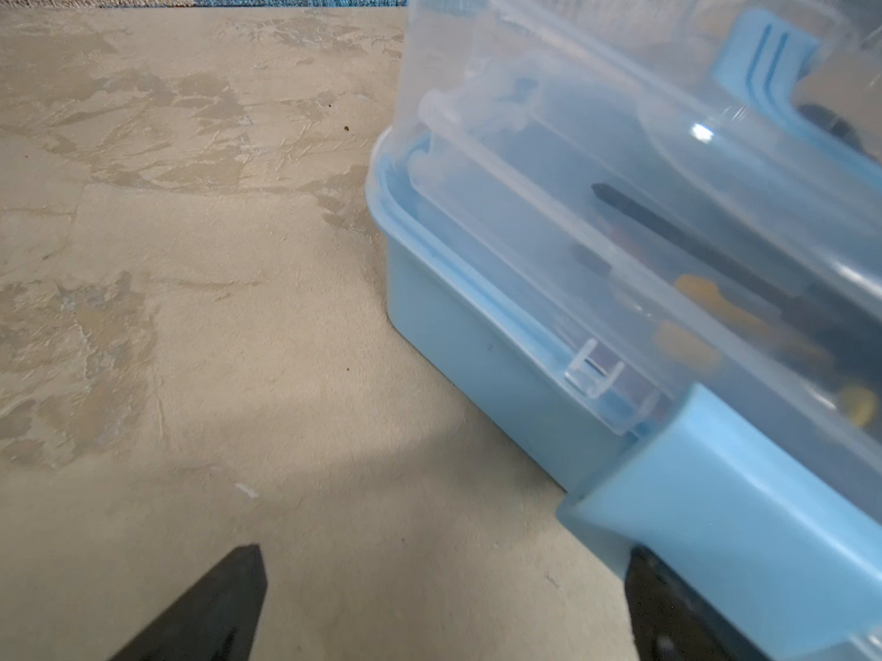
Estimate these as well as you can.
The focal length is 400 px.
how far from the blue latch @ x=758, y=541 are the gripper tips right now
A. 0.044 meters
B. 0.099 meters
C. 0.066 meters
C
